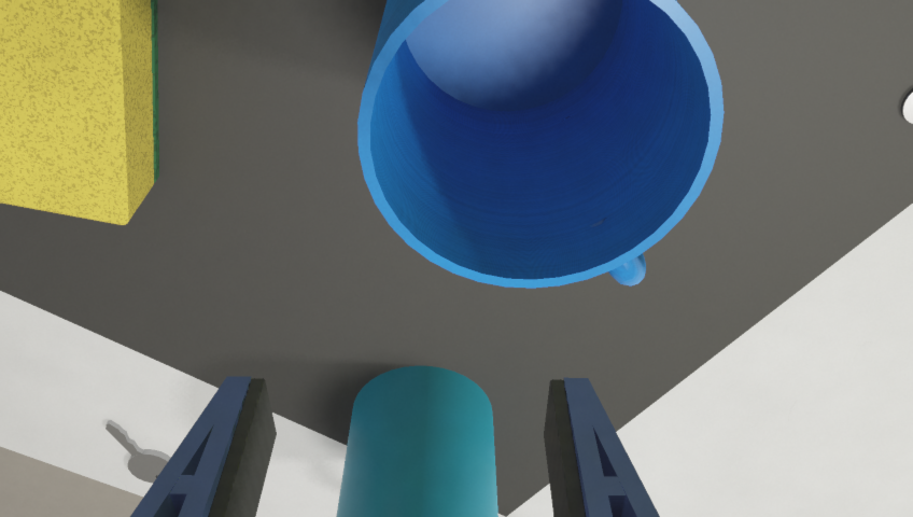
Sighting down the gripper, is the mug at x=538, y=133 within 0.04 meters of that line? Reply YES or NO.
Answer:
NO
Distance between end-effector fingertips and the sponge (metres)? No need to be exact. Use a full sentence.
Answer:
Distance from the claw tips to the sponge is estimated at 0.20 meters.
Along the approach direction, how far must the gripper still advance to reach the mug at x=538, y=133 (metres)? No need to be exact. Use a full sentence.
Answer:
The forward distance from the fingertips along the gripper's axis to the mug at x=538, y=133 is 0.17 meters.
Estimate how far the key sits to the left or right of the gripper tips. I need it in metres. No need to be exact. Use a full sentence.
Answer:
Taken left-right from the claw, the key is located 0.18 meters left.
